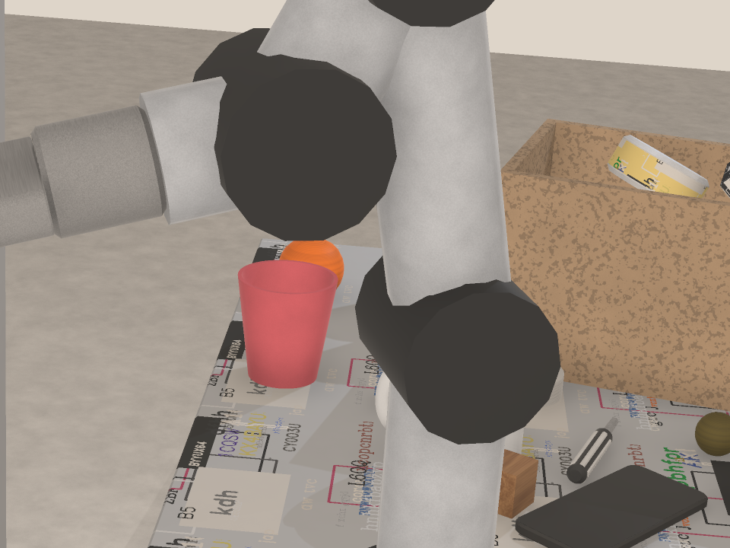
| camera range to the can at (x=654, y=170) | 4.6 ft |
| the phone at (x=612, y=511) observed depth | 3.8 ft |
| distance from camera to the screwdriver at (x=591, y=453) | 4.0 ft |
